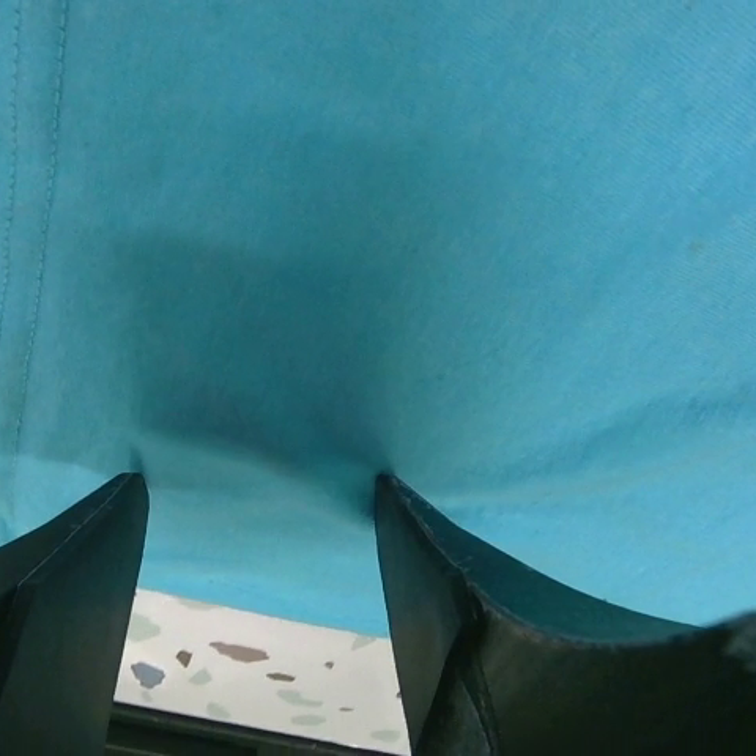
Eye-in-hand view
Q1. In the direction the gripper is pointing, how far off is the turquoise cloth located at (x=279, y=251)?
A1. 1.1 centimeters

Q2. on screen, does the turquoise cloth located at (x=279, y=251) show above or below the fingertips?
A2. Above

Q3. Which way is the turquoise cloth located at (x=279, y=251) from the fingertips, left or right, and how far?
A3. Right by 0.6 centimeters

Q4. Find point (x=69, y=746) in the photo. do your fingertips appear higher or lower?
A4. Higher

